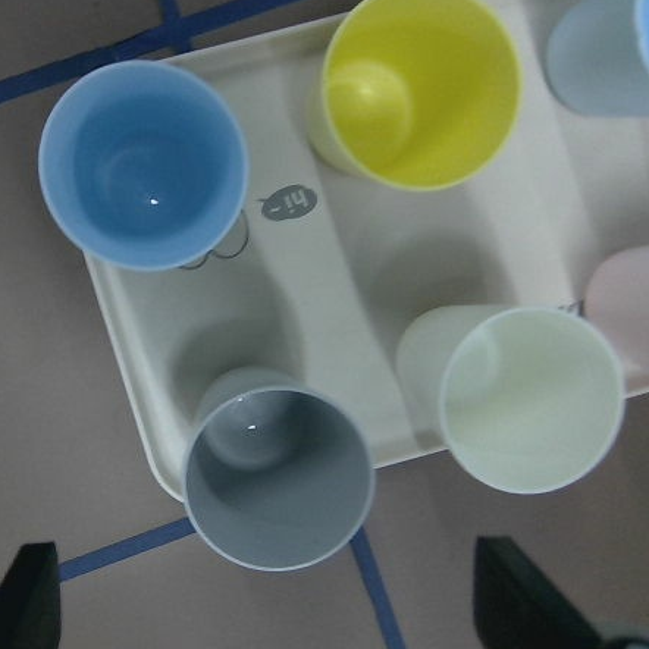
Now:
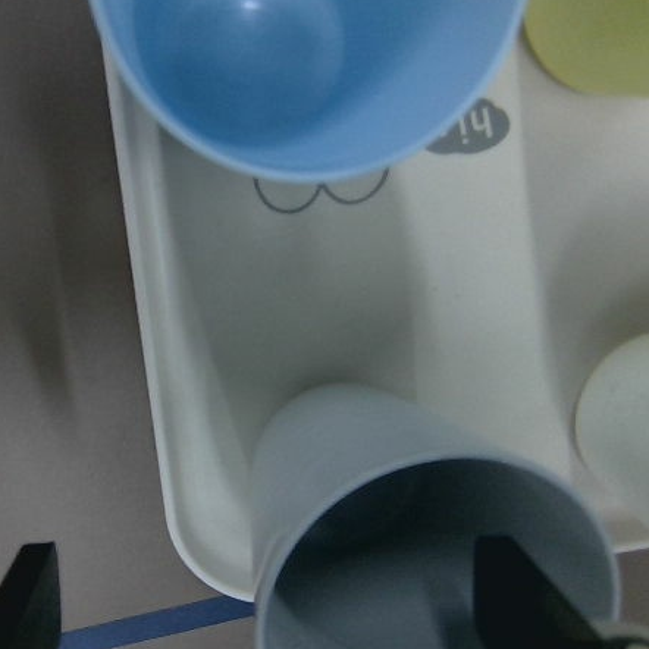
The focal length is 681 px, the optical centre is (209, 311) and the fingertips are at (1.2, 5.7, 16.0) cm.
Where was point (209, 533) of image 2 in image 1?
[176, 470]
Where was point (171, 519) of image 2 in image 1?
[152, 463]
